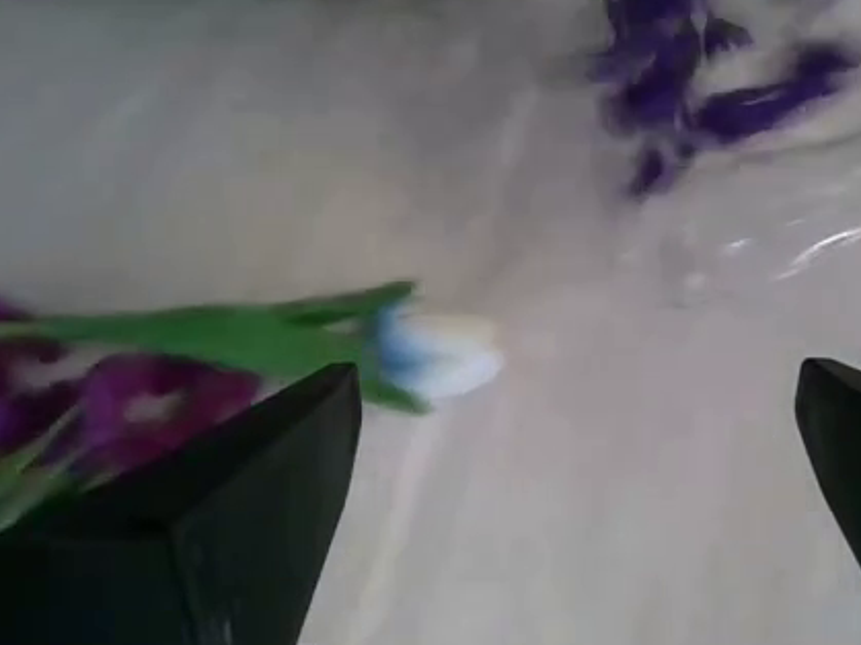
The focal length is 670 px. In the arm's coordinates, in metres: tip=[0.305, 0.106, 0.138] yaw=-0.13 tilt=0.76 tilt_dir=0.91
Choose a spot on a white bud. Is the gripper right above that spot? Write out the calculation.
White bud: pixel (438, 356)
Spot straight below the gripper: (360, 438)
Offset right in the image ≈ 0.017 m
Offset up in the image ≈ 0.026 m
Image right, in the arm's axes = (cos(yaw), sin(yaw)) = (cos(-0.13), sin(-0.13)) = (0.992, -0.130)
Image up, in the arm's axes = (-sin(yaw), cos(yaw)) = (0.130, 0.992)
Move = offset right × image right + offset up × image up = 0.017 × (0.992, -0.130) + 0.026 × (0.130, 0.992) = (0.020, 0.024) m
New position = tip + move = (0.305, 0.106) + (0.020, 0.024) = (0.325, 0.130) m
Distance to move = √(0.020² + 0.024²) = 0.031 m
Lined up (within 0.02 m)? 0.031 ≥ 0.02, so no
